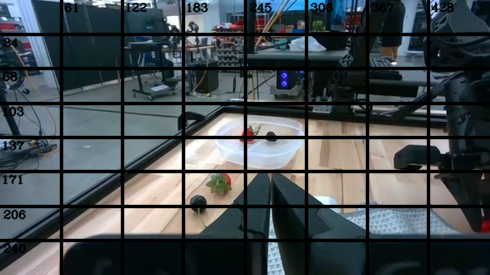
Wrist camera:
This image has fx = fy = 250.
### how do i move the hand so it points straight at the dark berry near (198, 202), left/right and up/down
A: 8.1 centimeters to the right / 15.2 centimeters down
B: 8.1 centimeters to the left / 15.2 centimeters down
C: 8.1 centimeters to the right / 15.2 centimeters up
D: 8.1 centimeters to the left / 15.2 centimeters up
B

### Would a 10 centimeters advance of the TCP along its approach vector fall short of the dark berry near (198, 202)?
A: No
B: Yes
B

